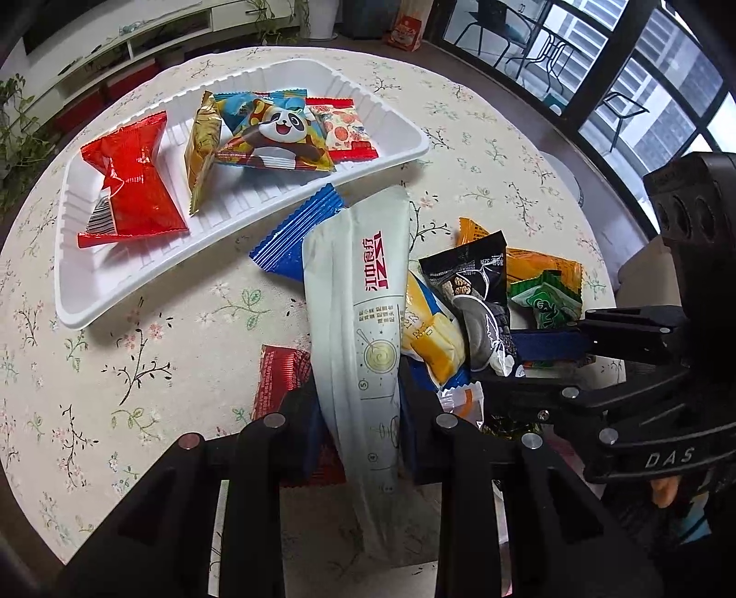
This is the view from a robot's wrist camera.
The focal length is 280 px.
How far into the scene is the spot at (404,219), counting from the camera? In m, please. Answer: 0.101 m.
I'd like to know the distance between the spot at (244,232) and the spot at (519,227). In m, please. Answer: 0.209 m.
How far would I have to move to get from the spot at (408,442) to the spot at (355,398) in a straight line? In m, please. Answer: 0.022 m.
